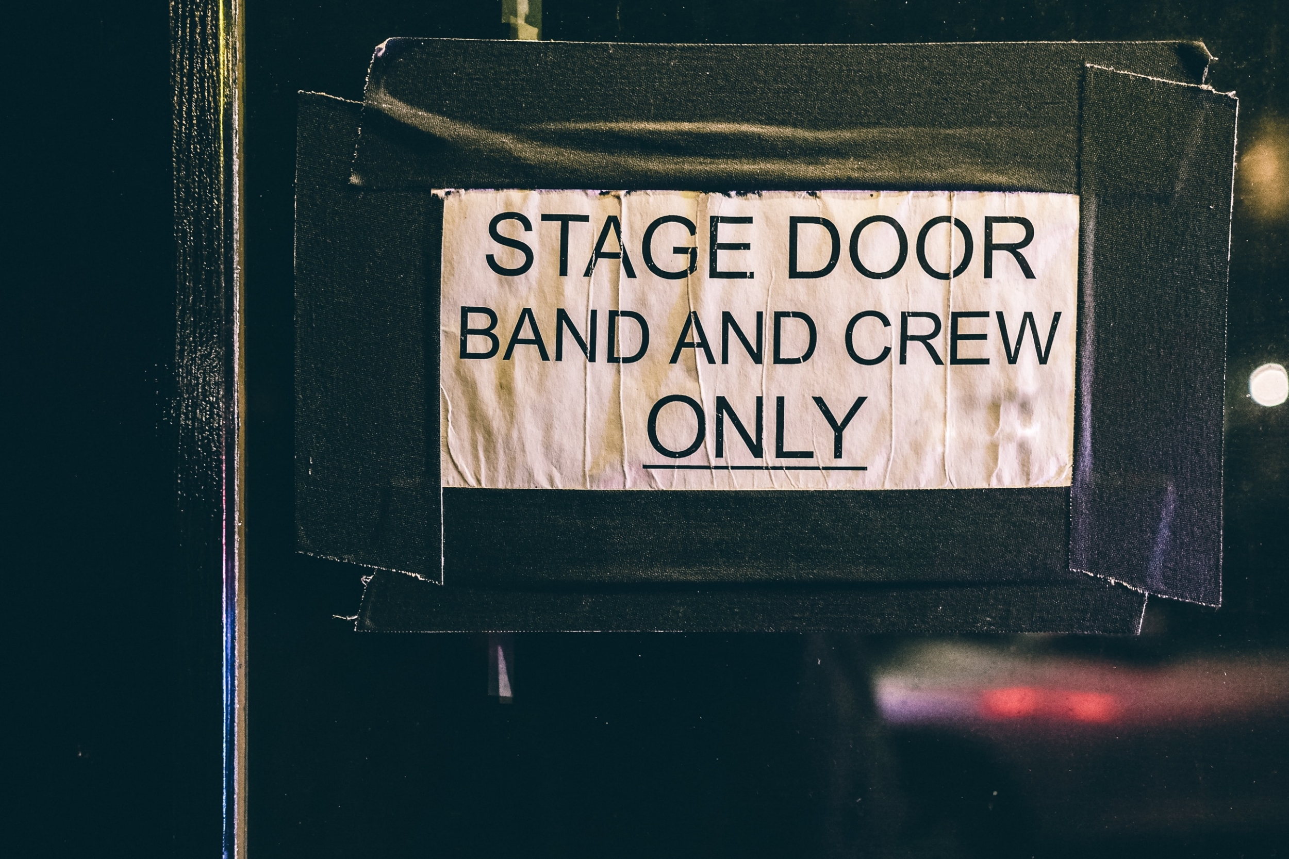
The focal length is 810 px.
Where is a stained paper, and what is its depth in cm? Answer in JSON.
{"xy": [757, 340], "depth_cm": 25.3}
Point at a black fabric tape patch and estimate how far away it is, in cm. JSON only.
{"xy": [741, 530], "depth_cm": 25.6}
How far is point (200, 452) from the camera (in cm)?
25.6
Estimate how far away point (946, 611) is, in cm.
26.0
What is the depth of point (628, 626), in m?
0.26
